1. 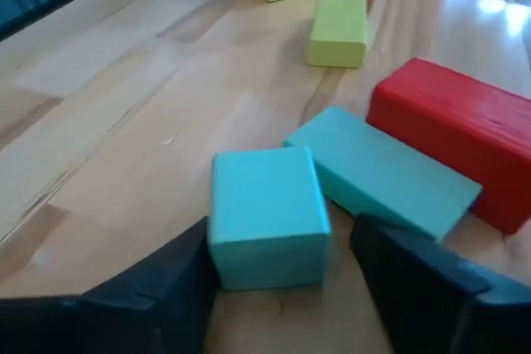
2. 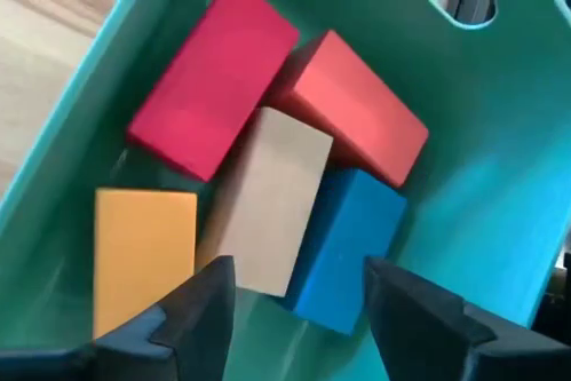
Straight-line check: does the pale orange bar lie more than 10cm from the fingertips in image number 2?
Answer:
no
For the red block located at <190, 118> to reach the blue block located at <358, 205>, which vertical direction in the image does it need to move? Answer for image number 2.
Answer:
down
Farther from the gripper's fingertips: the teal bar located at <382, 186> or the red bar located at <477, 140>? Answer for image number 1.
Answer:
the red bar
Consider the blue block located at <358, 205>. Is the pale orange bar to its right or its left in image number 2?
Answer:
left
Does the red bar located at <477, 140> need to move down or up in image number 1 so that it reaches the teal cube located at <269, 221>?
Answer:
down
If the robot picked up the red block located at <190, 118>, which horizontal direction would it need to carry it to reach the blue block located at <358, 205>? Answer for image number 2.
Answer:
right
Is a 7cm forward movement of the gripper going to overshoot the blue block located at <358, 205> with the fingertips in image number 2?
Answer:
yes
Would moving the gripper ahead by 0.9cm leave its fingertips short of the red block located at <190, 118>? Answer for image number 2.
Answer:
yes
